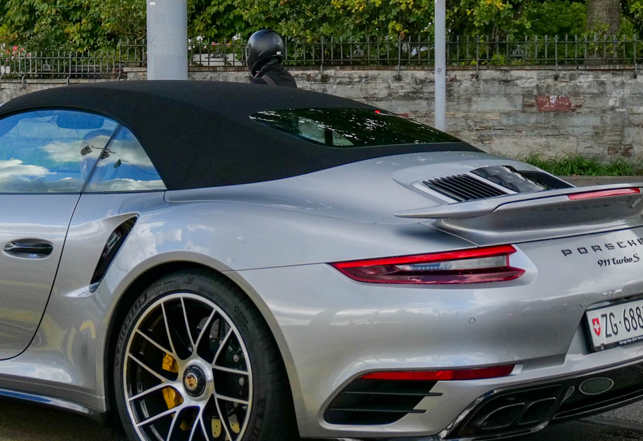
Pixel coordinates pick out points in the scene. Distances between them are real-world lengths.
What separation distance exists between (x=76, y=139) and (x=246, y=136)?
2.33 feet

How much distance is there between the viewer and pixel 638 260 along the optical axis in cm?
488

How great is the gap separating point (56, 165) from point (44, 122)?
0.73 feet

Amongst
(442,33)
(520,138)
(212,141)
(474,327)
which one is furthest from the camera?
(520,138)

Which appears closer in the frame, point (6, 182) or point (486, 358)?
point (486, 358)

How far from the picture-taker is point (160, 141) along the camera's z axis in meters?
5.12

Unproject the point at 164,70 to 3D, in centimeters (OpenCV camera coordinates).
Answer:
(-132, -126, 1186)

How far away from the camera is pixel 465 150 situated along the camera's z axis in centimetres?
549

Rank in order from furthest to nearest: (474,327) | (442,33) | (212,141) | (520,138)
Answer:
(520,138)
(442,33)
(212,141)
(474,327)

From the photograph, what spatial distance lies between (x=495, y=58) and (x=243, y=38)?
5.14m

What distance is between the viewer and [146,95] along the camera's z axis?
535 centimetres

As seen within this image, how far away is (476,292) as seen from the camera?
4.33 meters

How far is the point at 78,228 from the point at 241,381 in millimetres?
891

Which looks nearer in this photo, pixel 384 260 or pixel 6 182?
pixel 384 260

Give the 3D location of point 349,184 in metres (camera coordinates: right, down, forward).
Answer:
(0.09, -0.12, 4.70)

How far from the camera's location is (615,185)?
5.03 metres

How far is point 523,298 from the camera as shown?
436 cm

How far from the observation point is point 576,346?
4.52 m

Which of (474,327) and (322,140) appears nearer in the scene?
(474,327)

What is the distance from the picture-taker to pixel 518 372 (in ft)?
14.3

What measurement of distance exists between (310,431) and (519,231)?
2.95 ft

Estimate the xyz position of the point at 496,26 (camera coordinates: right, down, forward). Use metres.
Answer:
(2.80, -3.11, 22.89)

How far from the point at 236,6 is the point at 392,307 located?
80.3 feet
